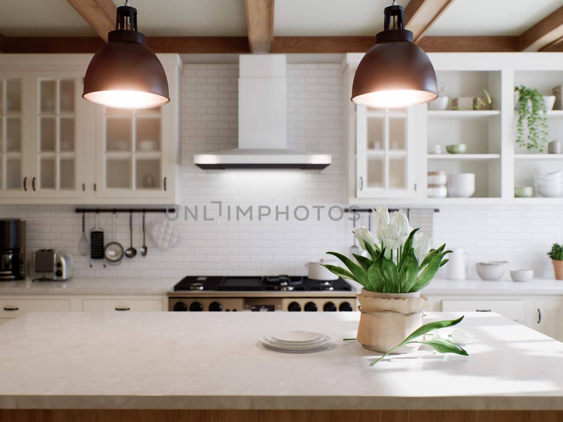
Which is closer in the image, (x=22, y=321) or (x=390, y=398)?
(x=390, y=398)

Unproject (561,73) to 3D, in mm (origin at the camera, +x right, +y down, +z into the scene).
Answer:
(2421, -1191, 4137)

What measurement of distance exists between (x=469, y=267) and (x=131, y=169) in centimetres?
301

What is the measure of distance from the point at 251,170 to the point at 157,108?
0.94 metres

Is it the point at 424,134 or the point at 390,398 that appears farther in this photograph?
the point at 424,134

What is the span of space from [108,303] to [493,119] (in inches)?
137

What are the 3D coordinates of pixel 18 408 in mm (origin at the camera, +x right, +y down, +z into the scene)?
(-737, 554, 1275)

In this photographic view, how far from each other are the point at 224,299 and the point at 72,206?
1.73 metres

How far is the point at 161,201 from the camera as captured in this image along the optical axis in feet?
12.4

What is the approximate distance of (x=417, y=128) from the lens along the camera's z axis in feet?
12.5

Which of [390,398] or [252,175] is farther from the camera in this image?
[252,175]

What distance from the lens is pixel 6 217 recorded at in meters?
4.07

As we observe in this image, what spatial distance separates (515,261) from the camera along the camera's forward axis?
165 inches

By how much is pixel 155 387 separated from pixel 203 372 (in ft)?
0.60

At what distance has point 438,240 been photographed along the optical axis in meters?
4.20

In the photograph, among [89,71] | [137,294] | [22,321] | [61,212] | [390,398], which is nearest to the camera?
[390,398]

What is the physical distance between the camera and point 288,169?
4.12m

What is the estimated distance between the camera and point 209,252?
416 cm

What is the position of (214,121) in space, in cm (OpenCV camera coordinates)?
(-60, -80, 415)

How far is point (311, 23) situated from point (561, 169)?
8.21 ft

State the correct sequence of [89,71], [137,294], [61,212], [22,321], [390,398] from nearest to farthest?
[390,398] < [89,71] < [22,321] < [137,294] < [61,212]

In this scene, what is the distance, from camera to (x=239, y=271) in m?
4.17

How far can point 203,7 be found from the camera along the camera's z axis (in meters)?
3.30
